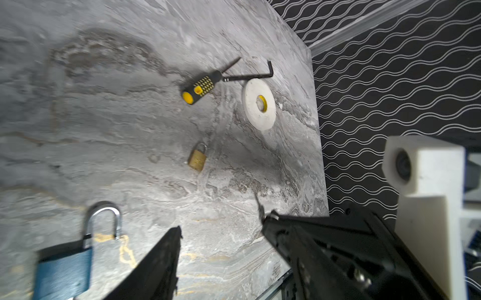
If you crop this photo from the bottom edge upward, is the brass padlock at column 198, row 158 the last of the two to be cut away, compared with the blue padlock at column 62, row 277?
Yes.

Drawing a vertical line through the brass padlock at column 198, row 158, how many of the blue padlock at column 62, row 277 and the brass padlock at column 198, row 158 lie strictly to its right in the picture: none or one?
None.

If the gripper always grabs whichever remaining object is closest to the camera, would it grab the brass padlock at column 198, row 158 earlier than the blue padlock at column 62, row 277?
No.

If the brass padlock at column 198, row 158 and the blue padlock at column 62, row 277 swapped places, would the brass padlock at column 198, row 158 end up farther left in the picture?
Yes.

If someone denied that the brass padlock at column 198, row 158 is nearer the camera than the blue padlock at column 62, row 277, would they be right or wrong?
Right.

